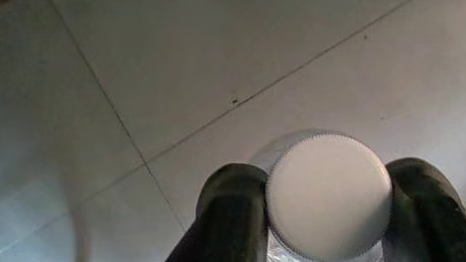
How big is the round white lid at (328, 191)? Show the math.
Real span ≈ 2.7 cm
Opposite edges: (328, 134), (328, 261)
Apparent span = 261 - 134 = 127 px
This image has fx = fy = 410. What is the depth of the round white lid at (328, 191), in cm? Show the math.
Depth = focal length * real span / apparent span = 410 * 2.7 / 127 = 8.7 cm
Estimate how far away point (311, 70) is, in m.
0.632
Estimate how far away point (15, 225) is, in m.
0.662
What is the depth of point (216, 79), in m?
0.639
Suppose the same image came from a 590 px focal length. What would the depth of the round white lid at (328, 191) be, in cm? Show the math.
Depth = focal length * real span / apparent span = 590 * 2.7 / 127 = 12.5 cm
